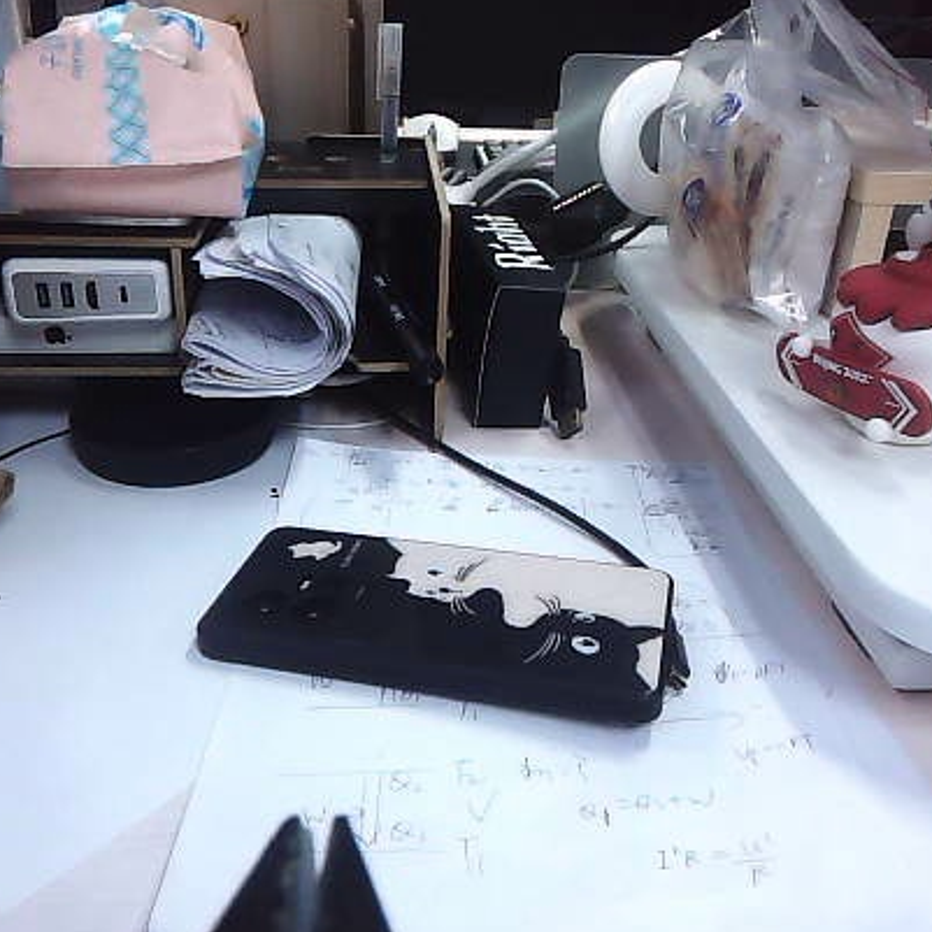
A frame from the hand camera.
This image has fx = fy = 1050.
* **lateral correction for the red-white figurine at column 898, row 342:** Right
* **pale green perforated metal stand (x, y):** Pale green perforated metal stand not found
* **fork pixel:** Not in this picture
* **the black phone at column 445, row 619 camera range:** 38.6 cm
